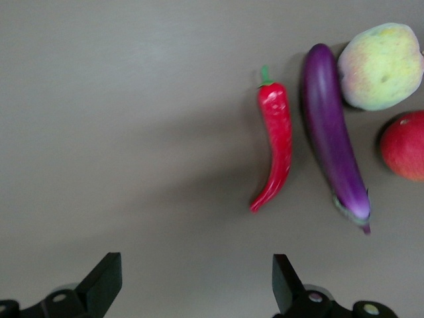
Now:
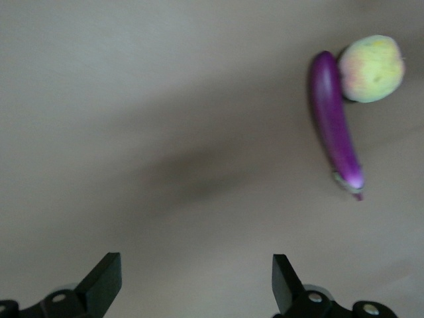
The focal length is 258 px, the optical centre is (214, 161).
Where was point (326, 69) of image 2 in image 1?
[321, 66]
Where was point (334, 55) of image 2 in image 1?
[334, 52]
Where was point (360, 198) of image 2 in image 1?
[366, 232]
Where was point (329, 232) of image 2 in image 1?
[327, 269]
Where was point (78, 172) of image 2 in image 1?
[26, 172]
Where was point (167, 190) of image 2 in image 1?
[127, 200]
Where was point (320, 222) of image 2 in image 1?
[315, 256]
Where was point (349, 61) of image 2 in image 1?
[349, 55]
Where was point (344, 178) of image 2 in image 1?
[344, 204]
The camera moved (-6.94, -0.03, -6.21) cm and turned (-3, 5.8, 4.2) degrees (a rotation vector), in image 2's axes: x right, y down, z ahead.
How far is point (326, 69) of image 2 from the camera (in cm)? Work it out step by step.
Match in image 1: (321, 66)
Lens distortion: small
With the camera's turn undone = (321, 66) rotated by (3, -5.8, -4.2) degrees = (286, 47)
Parallax in x = 286 - 326 = -40 px
Pixels from centre = 286 - 214 = 72 px
Depth = (focal length * move right - pixels from centre * move ahead) / parallax = (258 * (-6.94) - 72 * (-6.21)) / (-40) = (-1790.52 - (-447.12)) / (-40) = -1343.4 / (-40) = 33.6 cm
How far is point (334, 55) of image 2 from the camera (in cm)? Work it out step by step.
Match in image 1: (334, 52)
Lens distortion: small
With the camera's turn undone = (334, 52) rotated by (3, -5.8, -4.2) degrees = (298, 33)
Parallax in x = 298 - 334 = -36 px
Pixels from centre = 298 - 214 = 84 px
Depth = (focal length * move right - pixels from centre * move ahead) / parallax = (258 * (-6.94) - 84 * (-6.21)) / (-36) = (-1790.52 - (-521.64)) / (-36) = -1268.88 / (-36) = 35.2 cm
